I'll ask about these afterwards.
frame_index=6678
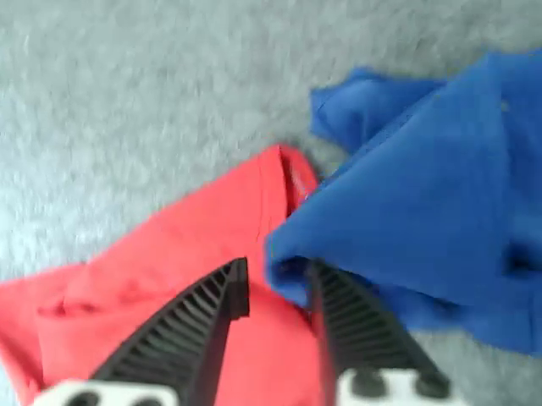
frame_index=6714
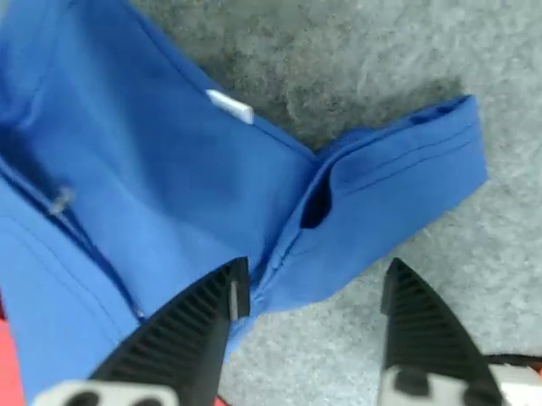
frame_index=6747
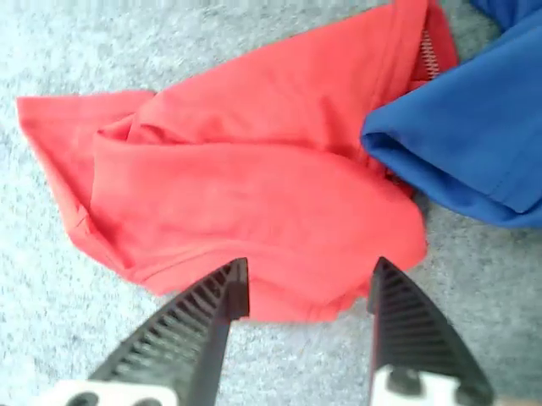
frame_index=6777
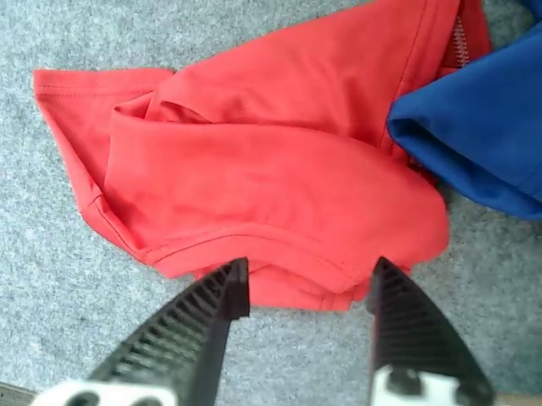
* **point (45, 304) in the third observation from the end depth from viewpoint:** 192 millimeters
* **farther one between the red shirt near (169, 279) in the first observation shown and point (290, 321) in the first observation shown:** The red shirt near (169, 279) in the first observation shown
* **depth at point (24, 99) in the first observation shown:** 310 millimeters
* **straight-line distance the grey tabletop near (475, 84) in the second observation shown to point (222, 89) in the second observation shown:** 108 millimeters
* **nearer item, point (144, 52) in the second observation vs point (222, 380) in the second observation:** Point (144, 52) in the second observation
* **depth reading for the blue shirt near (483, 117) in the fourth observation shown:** 175 millimeters
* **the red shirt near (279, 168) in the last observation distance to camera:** 218 millimeters
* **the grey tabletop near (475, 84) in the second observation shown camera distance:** 163 millimeters
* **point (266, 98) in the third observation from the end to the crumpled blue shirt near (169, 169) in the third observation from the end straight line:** 51 millimeters
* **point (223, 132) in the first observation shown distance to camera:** 266 millimeters
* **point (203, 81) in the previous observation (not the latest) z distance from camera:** 239 millimeters
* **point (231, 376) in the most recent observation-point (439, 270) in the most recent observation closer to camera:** Point (439, 270) in the most recent observation
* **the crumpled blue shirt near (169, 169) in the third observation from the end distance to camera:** 162 millimeters
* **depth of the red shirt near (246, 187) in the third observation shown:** 225 millimeters
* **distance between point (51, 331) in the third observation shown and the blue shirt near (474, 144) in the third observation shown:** 325 millimeters
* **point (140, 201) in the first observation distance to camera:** 280 millimeters
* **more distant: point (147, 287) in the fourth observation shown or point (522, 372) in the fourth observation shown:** Point (147, 287) in the fourth observation shown
